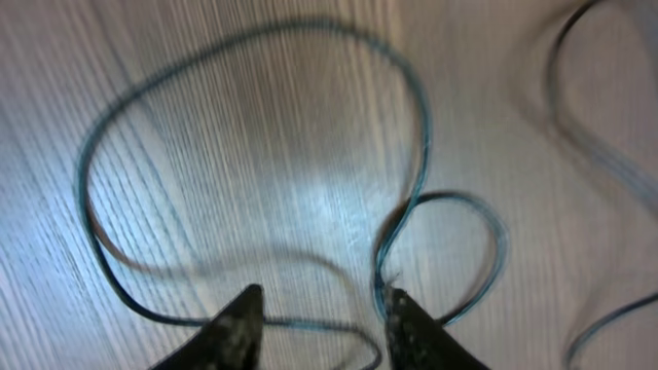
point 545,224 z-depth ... 25.5 cm
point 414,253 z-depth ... 24.9 cm
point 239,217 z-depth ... 23.1 cm
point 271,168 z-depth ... 22.5 cm
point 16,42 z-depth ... 19.5 cm
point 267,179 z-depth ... 22.7 cm
